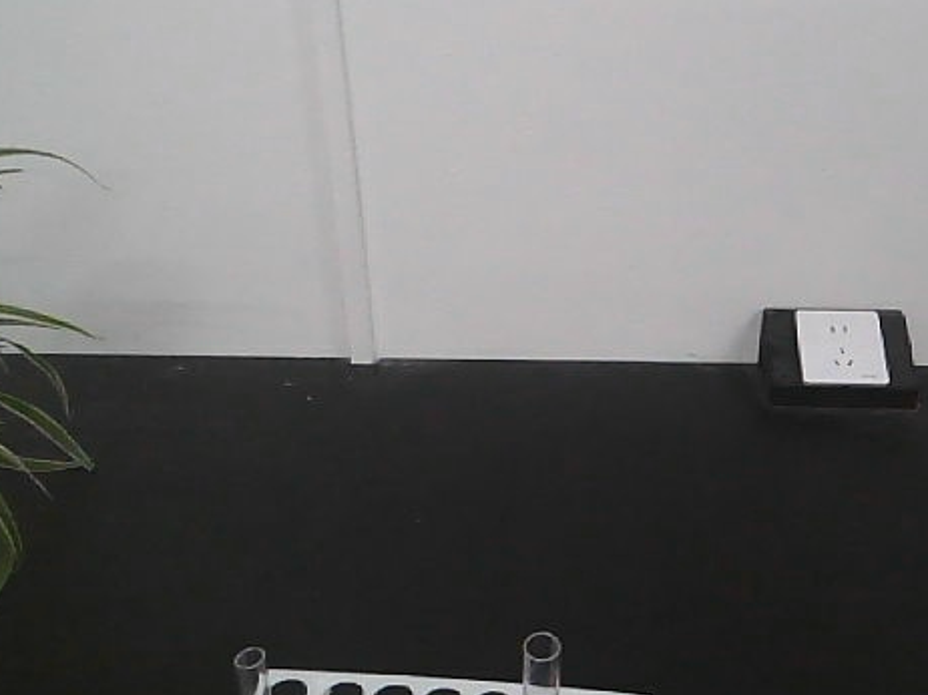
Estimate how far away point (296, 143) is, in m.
0.994
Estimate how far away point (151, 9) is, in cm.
95.0
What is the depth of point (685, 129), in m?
0.974
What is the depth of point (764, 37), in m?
0.938
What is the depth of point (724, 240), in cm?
102.2
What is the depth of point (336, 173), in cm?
98.9
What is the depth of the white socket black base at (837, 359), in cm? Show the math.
Endpoints: (837, 310), (837, 408)
Real span ≈ 10.4 cm
Apparent span = 408 − 310 = 98 px
Focal length ≈ 990 px
Distance from the camera = focal length × real span / apparent span = 990 × 10.4 / 98 = 105.1 cm
